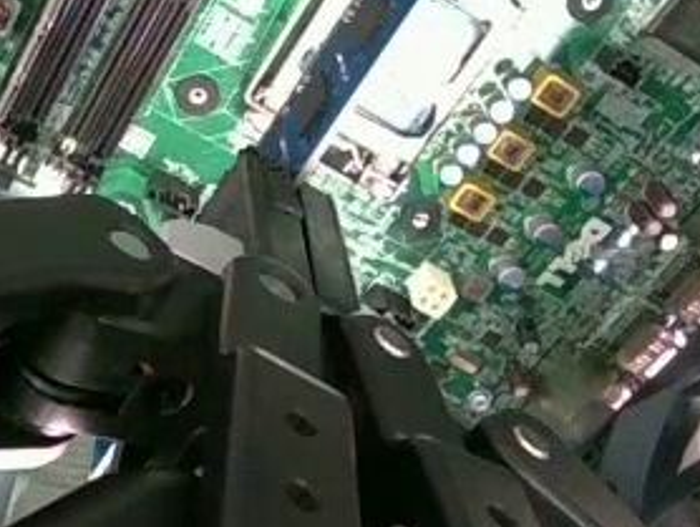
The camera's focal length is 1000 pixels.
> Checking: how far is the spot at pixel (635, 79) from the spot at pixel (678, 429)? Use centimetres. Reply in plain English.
Taking depth into account, the spot at pixel (635, 79) and the spot at pixel (678, 429) are 9.1 cm apart.
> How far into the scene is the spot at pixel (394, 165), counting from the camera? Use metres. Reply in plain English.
From where the picture was taken, the spot at pixel (394, 165) is about 0.288 m away.
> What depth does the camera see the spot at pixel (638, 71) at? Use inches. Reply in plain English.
The range from the camera to the spot at pixel (638, 71) is 10.8 in.
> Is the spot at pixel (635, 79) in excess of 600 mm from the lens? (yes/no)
No.
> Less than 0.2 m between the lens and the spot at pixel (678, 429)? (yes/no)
No.
